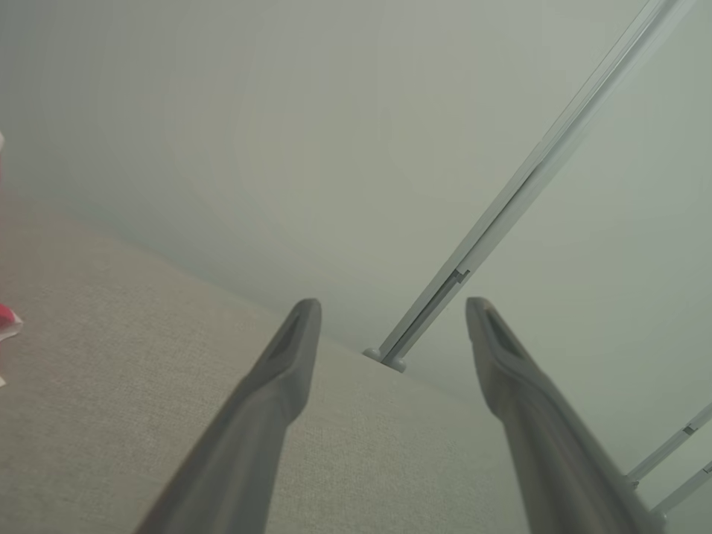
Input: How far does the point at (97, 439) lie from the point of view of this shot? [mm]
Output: 219 mm.
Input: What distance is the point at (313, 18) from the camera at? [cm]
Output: 56.0 cm.
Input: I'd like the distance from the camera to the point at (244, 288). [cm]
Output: 72.4 cm.
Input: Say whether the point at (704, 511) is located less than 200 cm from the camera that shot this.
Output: Yes.
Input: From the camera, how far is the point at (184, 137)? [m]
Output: 0.614 m.
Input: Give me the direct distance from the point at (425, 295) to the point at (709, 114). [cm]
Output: 67.9 cm.
